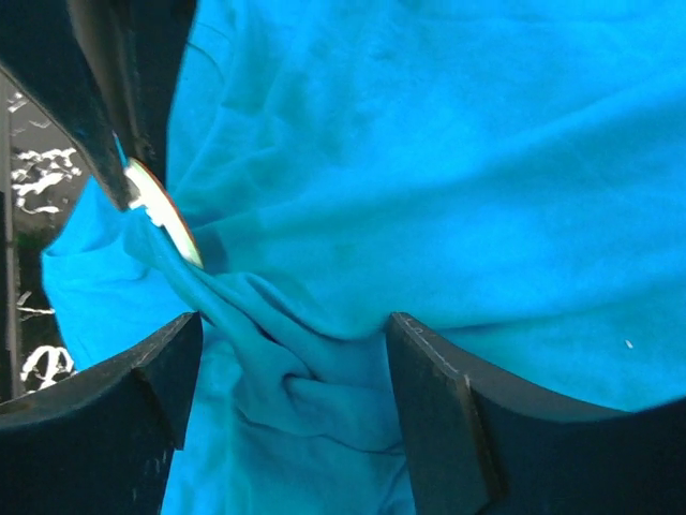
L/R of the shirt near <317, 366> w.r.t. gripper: right
